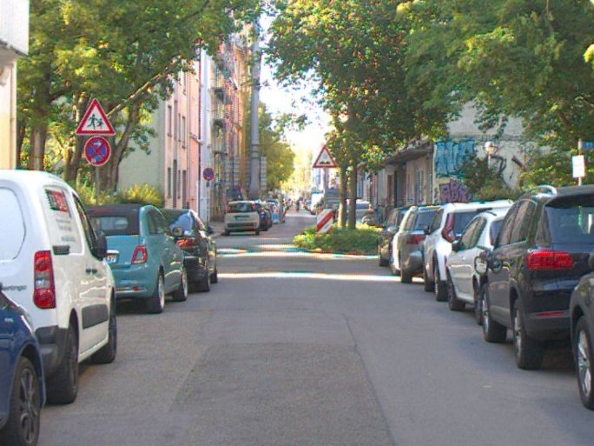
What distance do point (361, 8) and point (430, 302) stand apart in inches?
851

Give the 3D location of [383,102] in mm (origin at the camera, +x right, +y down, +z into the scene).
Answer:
(2733, -3643, 44256)

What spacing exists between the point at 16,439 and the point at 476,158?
143 feet

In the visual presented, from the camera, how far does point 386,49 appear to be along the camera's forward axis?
1689 inches

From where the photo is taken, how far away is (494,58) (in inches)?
1143

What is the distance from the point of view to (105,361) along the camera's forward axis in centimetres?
1367

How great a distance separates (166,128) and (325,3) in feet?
73.1

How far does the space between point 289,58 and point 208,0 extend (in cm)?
377

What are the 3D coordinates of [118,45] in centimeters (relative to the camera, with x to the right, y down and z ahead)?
(-426, -404, 3360)

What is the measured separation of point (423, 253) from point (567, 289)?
1407 centimetres

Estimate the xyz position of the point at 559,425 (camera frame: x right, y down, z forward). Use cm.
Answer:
(190, 139, 1010)

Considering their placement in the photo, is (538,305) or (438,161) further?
(438,161)

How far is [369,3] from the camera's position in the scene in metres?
42.8

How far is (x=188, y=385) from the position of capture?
39.9 ft

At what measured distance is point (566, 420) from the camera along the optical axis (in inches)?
410

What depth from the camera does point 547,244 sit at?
42.6 ft

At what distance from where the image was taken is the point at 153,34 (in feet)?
119

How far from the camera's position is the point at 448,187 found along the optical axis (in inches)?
2427

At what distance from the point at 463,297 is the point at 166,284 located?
168 inches
